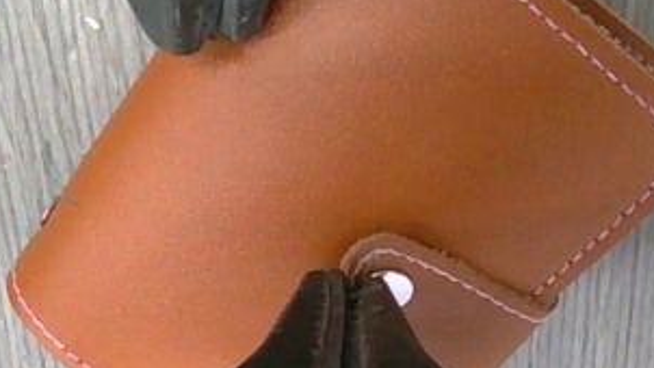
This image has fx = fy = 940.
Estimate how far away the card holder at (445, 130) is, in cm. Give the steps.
Physical size ≈ 7.2 cm
Opposite edges: (177, 57), (529, 331)
Size in the image = sqrt((529 - 177)^2 + (331 - 57)^2) = 446 px
Depth = focal length * physical size / size in the image = 940 * 7.2 / 446 = 15.2 cm
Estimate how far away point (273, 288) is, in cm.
15.5
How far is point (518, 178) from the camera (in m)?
0.143
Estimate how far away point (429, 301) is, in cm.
15.1
